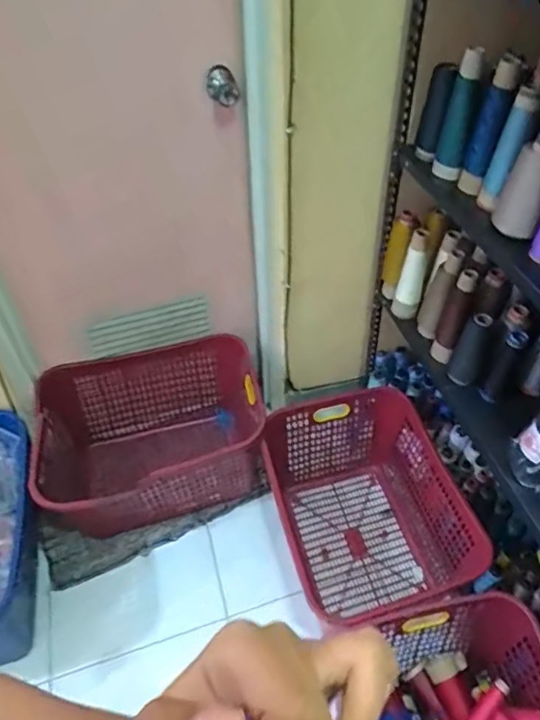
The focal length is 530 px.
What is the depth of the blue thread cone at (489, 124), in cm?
97.4
